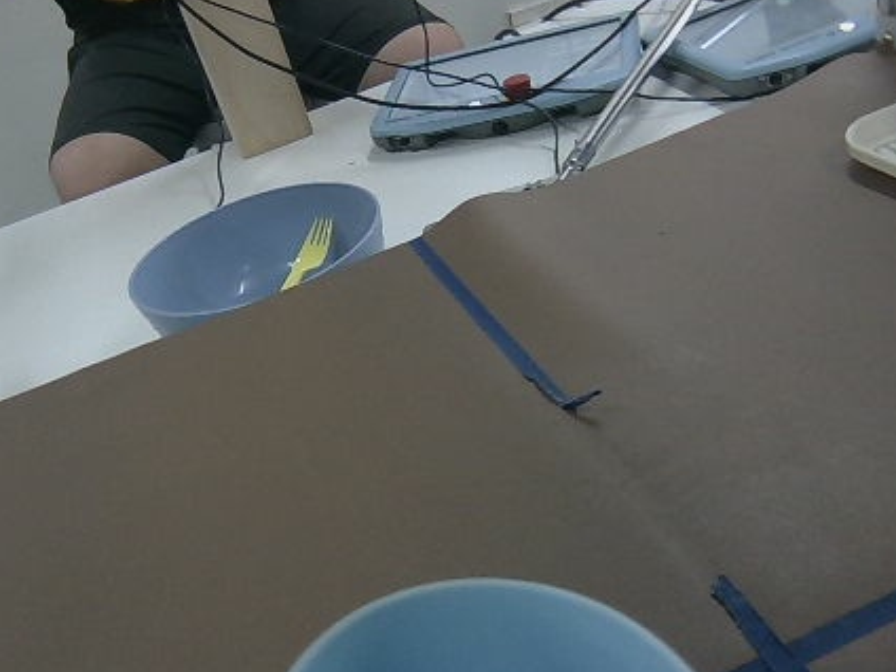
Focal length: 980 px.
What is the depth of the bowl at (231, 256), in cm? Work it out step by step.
Physical span: about 19.5 cm
Edge pixels: (131, 297), (374, 200)
Span in pixels = sqrt((374 - 131)^2 + (297 - 200)^2) = 262 px
Distance from the camera = focal length * physical span / span in pixels = 980 * 19.5 / 262 = 72.9 cm
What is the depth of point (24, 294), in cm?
101.9
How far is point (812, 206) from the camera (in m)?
0.554
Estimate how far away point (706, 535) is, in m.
0.377
